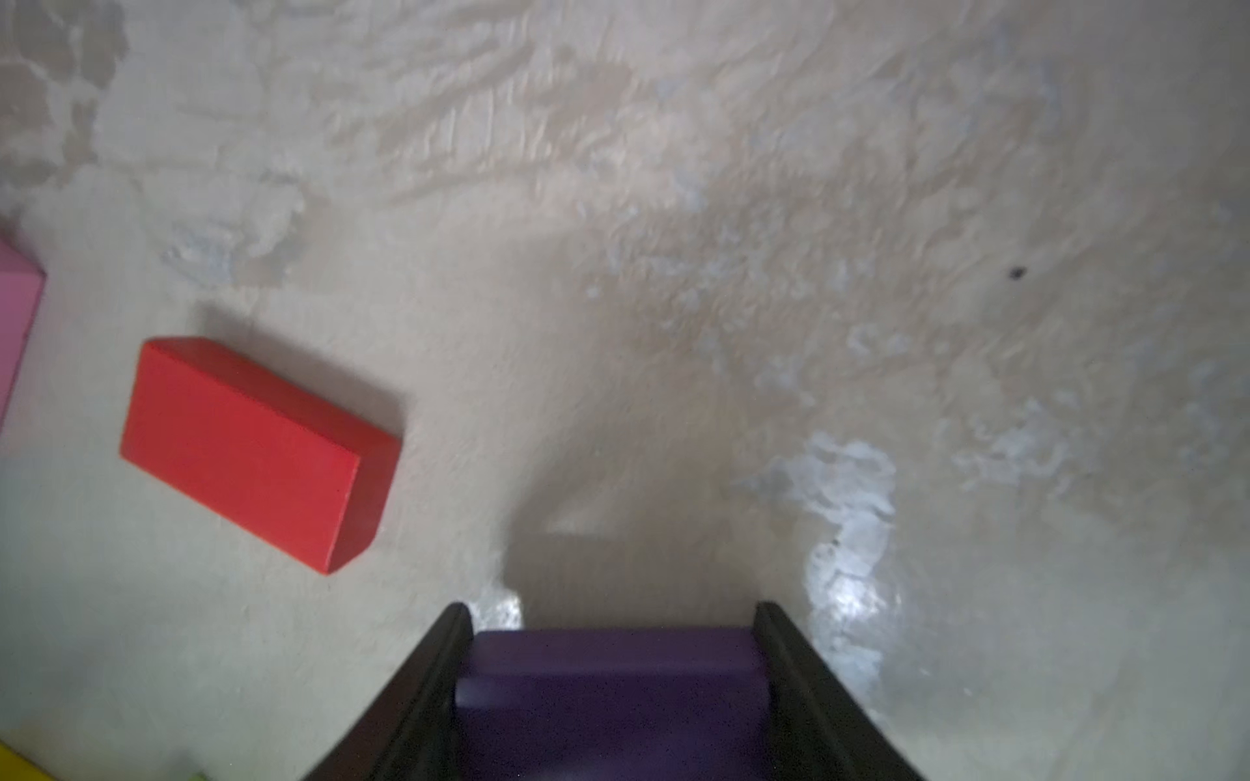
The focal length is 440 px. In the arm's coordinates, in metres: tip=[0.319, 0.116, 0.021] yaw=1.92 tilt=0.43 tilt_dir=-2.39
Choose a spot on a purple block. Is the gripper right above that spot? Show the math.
Purple block: at (609, 703)
Where the gripper would land: (621, 637)
Error right in the image ≈ 0.001 m
Error up in the image ≈ -0.001 m
Image right, in the arm's axes = (cos(yaw), sin(yaw)) = (cos(1.92), sin(1.92)) = (-0.342, 0.940)
Image up, in the arm's axes = (-sin(yaw), cos(yaw)) = (-0.940, -0.342)
Move = error right * image right + error up * image up = 0.001 * (-0.342, 0.940) + (-0.001) * (-0.940, -0.342) = (0.001, 0.001) m
New position = tip + move = (0.319, 0.116) + (0.001, 0.001) = (0.320, 0.117) m
Length of the move = sqrt(0.001^2 + 0.001^2) = 0.001 m
Lined up (within 0.02 m)? 0.001 < 0.02, so yes
